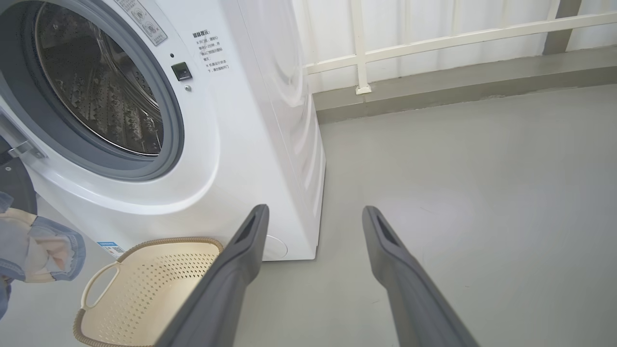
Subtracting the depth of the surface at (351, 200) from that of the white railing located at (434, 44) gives 0.257 m.
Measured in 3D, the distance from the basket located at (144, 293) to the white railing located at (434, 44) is 1.251 m.
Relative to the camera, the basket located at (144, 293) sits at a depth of 0.552 m.
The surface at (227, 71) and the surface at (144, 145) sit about 0.391 m from each other.
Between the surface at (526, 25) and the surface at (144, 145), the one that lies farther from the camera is the surface at (526, 25).
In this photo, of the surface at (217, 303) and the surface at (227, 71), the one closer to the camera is the surface at (217, 303).
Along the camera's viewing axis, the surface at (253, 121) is 0.326 m out.
